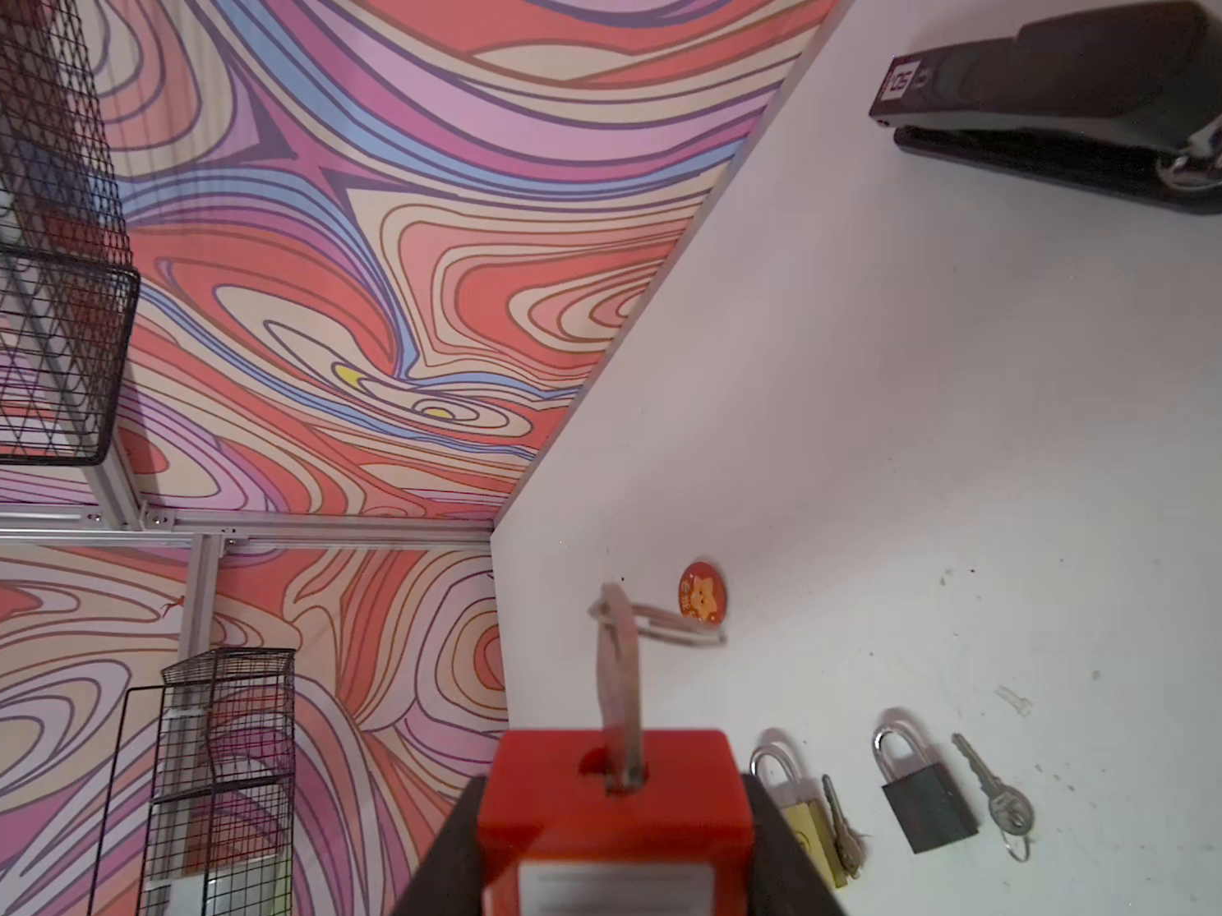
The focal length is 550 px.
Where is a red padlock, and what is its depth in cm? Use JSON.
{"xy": [613, 816], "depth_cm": 7.6}
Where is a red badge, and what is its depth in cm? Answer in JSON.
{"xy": [700, 593], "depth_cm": 40.7}
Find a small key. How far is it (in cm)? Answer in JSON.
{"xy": [1007, 803], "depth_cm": 23.4}
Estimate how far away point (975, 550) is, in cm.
25.1
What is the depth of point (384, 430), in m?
0.673
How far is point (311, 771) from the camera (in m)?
0.689
